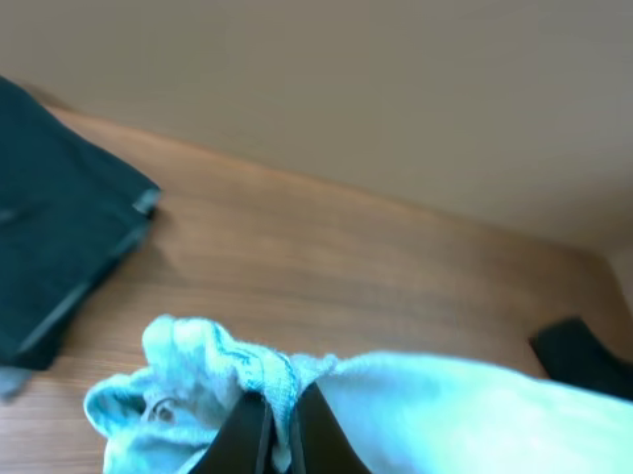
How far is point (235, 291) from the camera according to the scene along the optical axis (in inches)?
22.96

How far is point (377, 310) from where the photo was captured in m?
0.681

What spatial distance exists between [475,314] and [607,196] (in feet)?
1.137

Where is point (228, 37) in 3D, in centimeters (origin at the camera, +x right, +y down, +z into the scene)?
(-10.4, -23.6, 49.9)

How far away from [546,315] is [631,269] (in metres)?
0.354

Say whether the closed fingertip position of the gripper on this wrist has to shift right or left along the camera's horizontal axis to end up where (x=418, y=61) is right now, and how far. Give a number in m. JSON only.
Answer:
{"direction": "right", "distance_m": 0.134}

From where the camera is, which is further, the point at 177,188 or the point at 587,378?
the point at 587,378

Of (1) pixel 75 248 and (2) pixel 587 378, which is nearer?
(1) pixel 75 248

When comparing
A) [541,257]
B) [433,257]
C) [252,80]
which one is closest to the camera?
[252,80]

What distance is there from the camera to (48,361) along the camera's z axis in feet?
1.366

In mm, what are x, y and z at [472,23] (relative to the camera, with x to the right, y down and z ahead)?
(177, -245, 500)

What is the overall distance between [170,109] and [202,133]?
62 mm

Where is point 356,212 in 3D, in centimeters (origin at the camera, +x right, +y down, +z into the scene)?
(6.8, -4.3, 75.6)

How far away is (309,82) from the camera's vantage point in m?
0.564

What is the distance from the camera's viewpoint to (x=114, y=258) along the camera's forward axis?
1.447 ft

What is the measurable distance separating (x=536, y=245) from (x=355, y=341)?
0.548 metres

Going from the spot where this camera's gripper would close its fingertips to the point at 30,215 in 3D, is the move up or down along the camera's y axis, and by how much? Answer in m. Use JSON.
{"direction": "up", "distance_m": 0.055}

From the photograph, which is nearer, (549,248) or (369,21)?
(369,21)

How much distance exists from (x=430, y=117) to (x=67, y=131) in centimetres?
48.3

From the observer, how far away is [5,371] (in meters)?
0.401

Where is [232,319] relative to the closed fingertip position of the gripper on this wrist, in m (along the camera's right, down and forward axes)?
(-0.104, 0.075, 0.467)

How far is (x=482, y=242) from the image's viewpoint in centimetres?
87.8

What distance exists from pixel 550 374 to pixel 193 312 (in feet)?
2.128

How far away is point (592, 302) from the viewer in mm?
963

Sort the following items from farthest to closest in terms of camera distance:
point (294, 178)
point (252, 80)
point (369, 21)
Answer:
1. point (294, 178)
2. point (252, 80)
3. point (369, 21)

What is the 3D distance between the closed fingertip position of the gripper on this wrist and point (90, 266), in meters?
0.381

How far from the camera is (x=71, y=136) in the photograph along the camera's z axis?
0.480 meters
